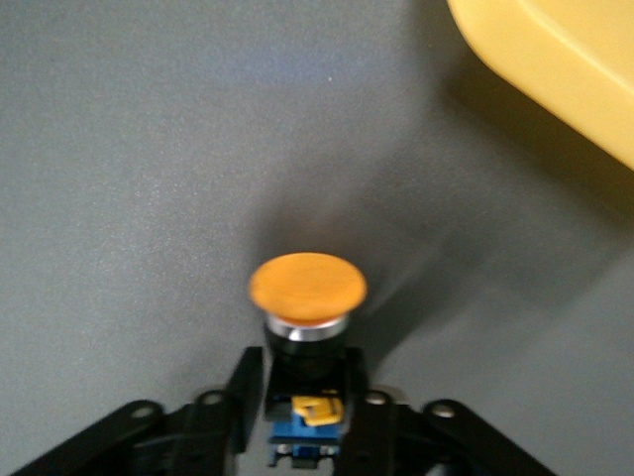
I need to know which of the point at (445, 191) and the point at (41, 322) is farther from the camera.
the point at (41, 322)

